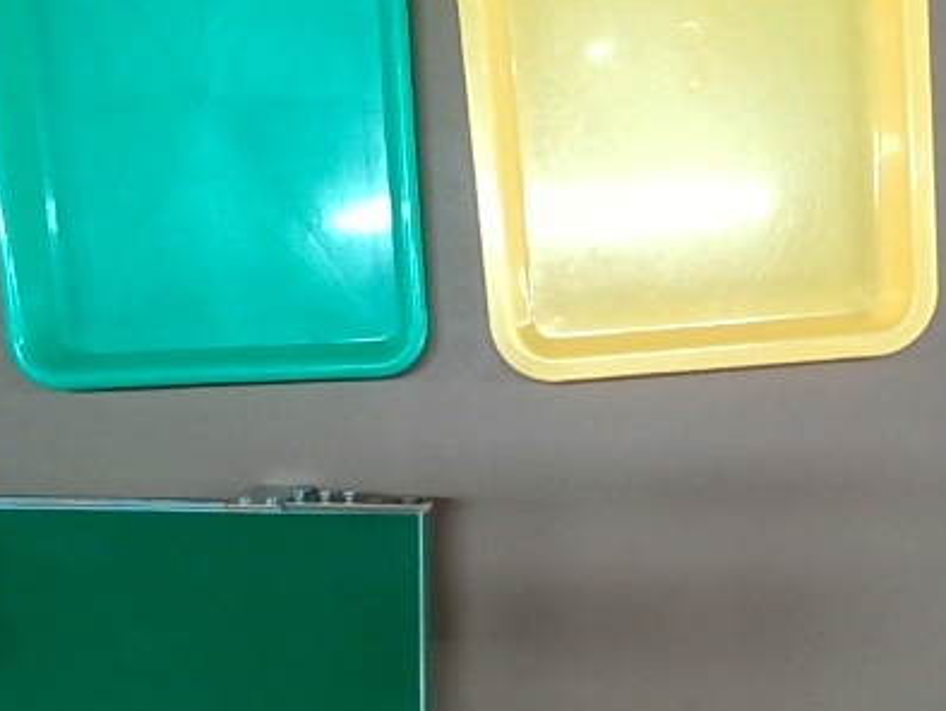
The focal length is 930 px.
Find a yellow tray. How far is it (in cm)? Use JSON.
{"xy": [697, 37], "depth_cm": 55.0}
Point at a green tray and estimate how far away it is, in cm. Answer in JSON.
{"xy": [190, 44], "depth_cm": 55.2}
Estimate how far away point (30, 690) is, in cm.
53.2
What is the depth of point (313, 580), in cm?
52.7
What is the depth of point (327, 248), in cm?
56.7
